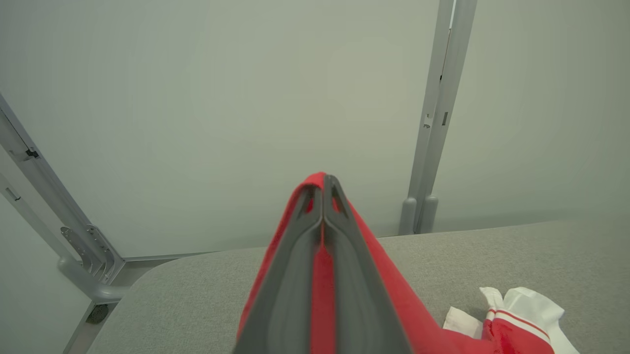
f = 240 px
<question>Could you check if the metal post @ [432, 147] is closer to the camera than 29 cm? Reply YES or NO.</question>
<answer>NO</answer>
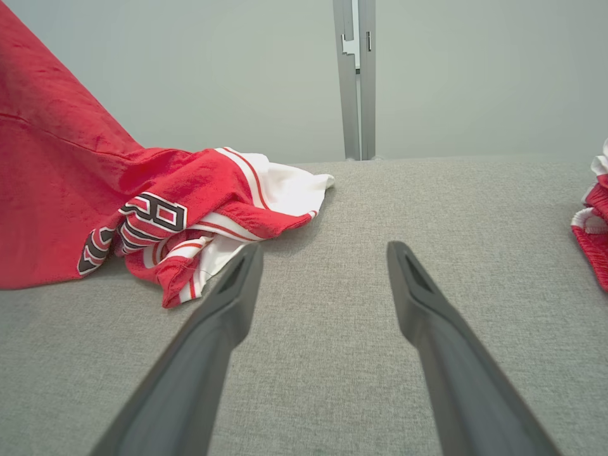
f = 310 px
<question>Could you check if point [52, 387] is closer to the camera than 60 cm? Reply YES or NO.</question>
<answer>YES</answer>
